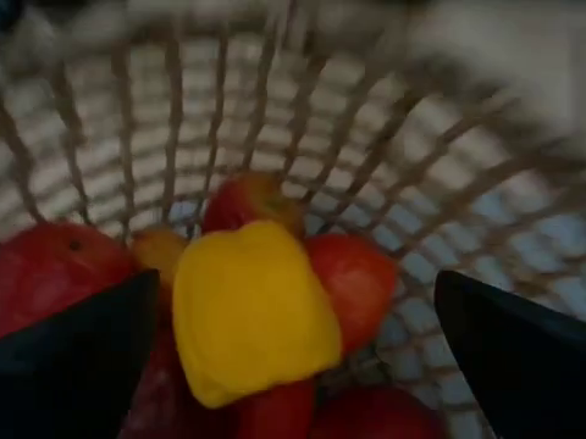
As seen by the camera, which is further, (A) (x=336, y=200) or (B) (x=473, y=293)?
(A) (x=336, y=200)

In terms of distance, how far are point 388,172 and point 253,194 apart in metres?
0.07

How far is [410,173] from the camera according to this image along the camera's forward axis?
0.20m

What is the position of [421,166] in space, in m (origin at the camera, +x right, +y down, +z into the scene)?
(0.061, -0.025, 0.191)

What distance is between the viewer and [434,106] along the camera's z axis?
0.521 ft

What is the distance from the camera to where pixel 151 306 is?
3.82 inches

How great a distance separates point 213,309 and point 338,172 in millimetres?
117

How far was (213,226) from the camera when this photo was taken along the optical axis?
224 millimetres

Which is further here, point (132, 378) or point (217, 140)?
point (217, 140)

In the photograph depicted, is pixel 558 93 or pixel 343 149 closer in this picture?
pixel 343 149

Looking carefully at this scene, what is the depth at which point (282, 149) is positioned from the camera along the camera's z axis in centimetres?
22.8

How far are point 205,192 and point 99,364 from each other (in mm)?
189

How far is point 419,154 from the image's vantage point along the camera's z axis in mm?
186

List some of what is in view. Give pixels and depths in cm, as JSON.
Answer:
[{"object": "yellow pepper", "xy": [250, 310], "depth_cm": 14.8}]

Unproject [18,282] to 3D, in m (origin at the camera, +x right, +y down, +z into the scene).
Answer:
(-0.117, 0.027, 0.160)

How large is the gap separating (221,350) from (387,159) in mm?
122

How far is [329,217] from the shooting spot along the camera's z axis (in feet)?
0.83

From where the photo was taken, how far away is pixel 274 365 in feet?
0.47
